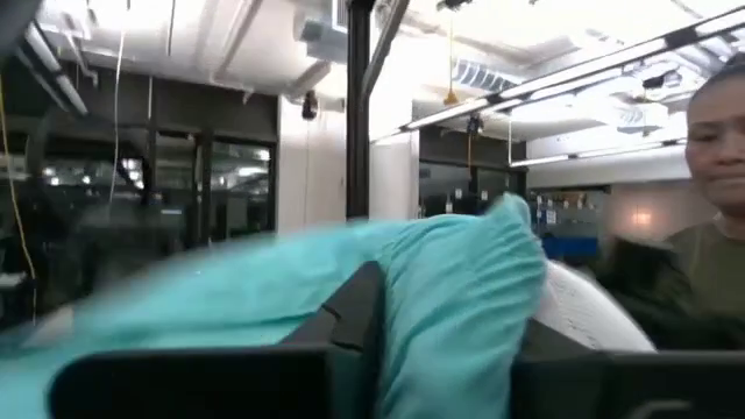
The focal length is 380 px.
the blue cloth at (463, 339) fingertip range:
4.4 cm
